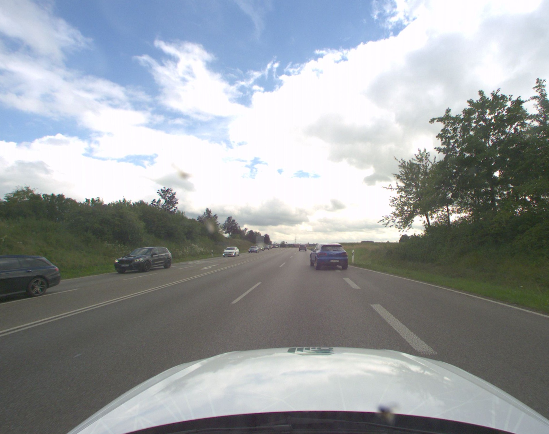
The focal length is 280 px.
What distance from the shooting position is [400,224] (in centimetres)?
2354

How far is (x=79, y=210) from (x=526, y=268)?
33078mm

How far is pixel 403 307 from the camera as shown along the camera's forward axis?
6011 millimetres

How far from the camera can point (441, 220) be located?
56.8 feet

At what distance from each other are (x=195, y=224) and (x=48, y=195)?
20.8 meters

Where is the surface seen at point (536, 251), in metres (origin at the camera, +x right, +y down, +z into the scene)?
(10.96, 1.40, 10.37)

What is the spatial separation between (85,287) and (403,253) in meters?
18.4

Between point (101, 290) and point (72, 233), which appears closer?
point (101, 290)

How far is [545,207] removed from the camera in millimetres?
11162

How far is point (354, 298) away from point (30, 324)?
290 inches

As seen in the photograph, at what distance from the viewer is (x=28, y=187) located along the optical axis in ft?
105

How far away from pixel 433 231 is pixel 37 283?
2191 centimetres

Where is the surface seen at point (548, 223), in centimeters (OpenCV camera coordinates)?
(1218, 23, 1107)

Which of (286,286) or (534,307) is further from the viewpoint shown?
(286,286)

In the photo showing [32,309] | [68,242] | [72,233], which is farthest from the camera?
[72,233]

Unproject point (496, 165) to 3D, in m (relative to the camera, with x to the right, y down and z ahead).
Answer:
(11.41, -2.60, 13.35)

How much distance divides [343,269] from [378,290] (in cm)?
746

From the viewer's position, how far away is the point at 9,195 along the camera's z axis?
29.8 metres

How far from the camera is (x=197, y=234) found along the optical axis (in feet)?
166

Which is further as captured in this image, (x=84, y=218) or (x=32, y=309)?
(x=84, y=218)

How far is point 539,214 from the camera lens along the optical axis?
10.9 meters

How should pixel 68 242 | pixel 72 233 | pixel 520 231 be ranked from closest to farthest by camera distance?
pixel 520 231 < pixel 68 242 < pixel 72 233

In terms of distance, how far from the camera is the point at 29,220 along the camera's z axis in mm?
28172
